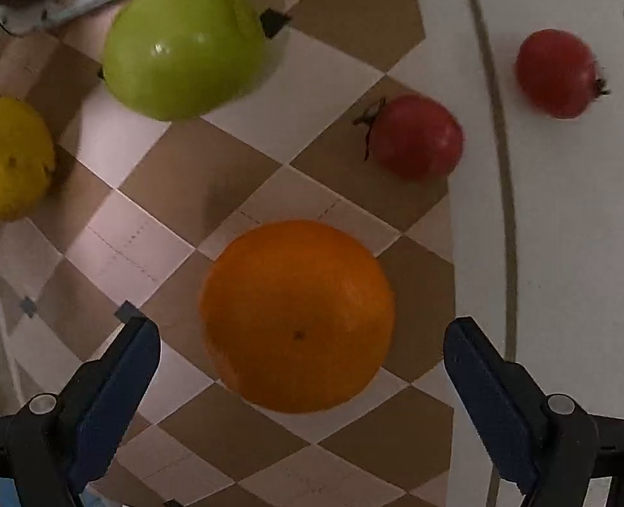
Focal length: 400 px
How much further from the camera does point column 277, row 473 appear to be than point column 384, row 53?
3.5 cm
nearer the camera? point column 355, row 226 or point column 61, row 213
point column 355, row 226
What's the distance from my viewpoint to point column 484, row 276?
13.9 cm
